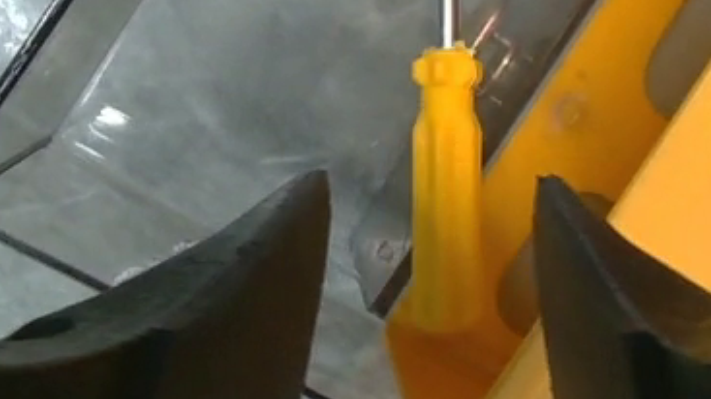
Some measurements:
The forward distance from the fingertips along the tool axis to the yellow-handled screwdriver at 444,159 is 25mm.
